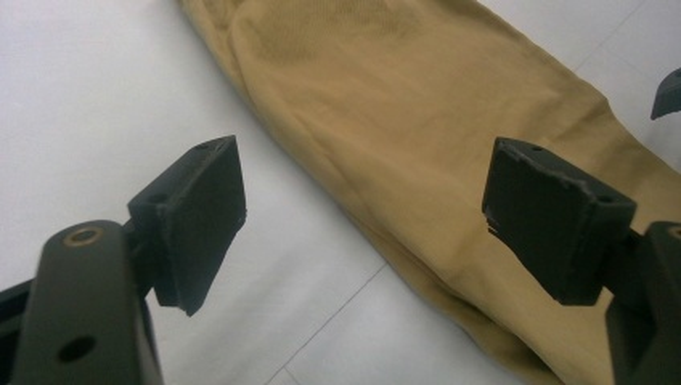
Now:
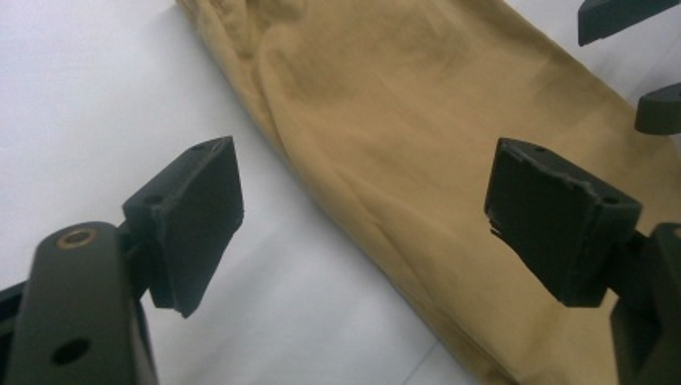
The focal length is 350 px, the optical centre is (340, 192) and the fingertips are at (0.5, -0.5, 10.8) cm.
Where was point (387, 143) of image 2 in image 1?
[341, 94]
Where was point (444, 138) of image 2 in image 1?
[393, 93]
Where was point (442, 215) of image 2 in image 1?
[387, 152]
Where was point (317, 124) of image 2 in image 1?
[279, 78]
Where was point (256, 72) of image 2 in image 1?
[229, 39]
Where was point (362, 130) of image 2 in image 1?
[319, 84]
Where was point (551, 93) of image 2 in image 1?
[497, 60]
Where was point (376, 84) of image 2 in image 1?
[334, 48]
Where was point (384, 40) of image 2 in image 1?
[341, 12]
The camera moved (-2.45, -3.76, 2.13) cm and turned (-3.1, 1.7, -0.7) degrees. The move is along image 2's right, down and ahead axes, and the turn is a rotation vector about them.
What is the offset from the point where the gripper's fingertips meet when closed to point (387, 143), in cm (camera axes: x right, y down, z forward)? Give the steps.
Match in image 1: (341, 94)
Lens distortion: small
With the camera's turn undone = (341, 94) rotated by (3.1, -1.7, 0.7) degrees = (332, 73)
Disparity in y = 73 − 143 = -70 px
Pixels from centre = 73 − 192 = -119 px
Depth = (focal length × move down − pixels from centre × move ahead) / disparity = (350 × (-3.76) − (-119) × 2.13) / (-70) = (-1316 − (-253.47)) / (-70) = -1062.53 / (-70) = 15.2 cm
Right of the camera = (x − centre x) × depth / focal length = (387 − 340) × 15.2 / 350 = 2.0 cm
Down from the camera = (y − centre y) × depth / focal length = (143 − 192) × 15.2 / 350 = -2.1 cm
From the fingertips = (right, down, depth) − fingertips = (2.0, -2.1, 15.2) − (0.5, -0.5, 10.8) = (1.5, -1.6, 4.4) cm
Between the fingers? no
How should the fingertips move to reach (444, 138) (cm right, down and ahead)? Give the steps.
Match in image 1: (393, 93)
Lens distortion: small
With the camera's turn undone = (393, 93) rotated by (3.1, -1.7, 0.7) degrees = (385, 73)
Disparity in y = 73 − 138 = -65 px
Pixels from centre = 73 − 192 = -119 px
Depth = (focal length × move down − pixels from centre × move ahead) / disparity = (350 × (-3.76) − (-119) × 2.13) / (-65) = (-1316 − (-253.47)) / (-65) = -1062.53 / (-65) = 16.3 cm
Right of the camera = (x − centre x) × depth / focal length = (444 − 340) × 16.3 / 350 = 4.8 cm
Down from the camera = (y − centre y) × depth / focal length = (138 − 192) × 16.3 / 350 = -2.5 cm
From the fingertips = (right, down, depth) − fingertips = (4.8, -2.5, 16.3) − (0.5, -0.5, 10.8) = (4.3, -2.0, 5.5) cm
Between the fingers? no
